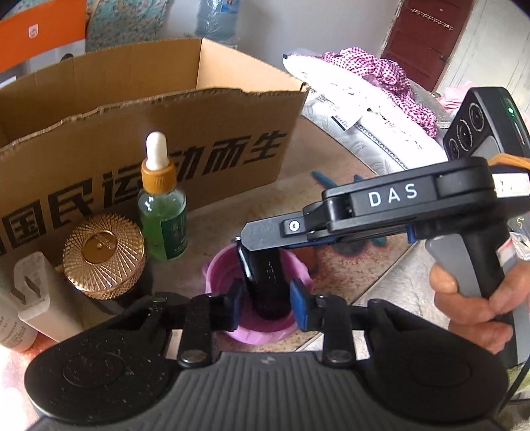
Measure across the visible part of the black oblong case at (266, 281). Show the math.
Physical size ~ 4.7 cm
Edges: (257, 250), (277, 319)
Size in the image = sqrt((277 - 257)**2 + (319 - 250)**2) = 72 px
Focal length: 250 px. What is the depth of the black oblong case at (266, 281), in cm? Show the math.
Distance from the camera = focal length * physical size / size in the image = 250 * 4.7 / 72 = 16.3 cm
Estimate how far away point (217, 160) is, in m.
0.190
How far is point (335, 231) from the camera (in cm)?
11.7
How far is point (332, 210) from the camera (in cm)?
11.7
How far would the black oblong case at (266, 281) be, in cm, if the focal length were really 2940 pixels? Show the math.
Distance from the camera = focal length * physical size / size in the image = 2940 * 4.7 / 72 = 191.9 cm
